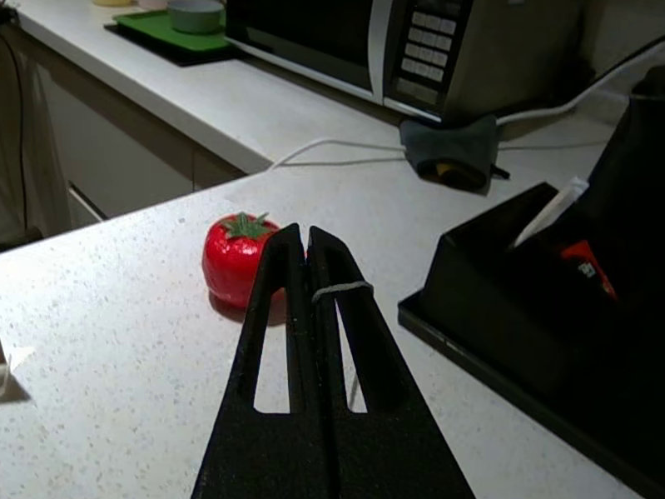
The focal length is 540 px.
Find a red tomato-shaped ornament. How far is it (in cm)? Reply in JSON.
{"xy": [236, 236], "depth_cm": 42.8}
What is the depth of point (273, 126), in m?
0.758
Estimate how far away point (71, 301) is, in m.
0.446
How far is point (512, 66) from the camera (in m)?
0.753
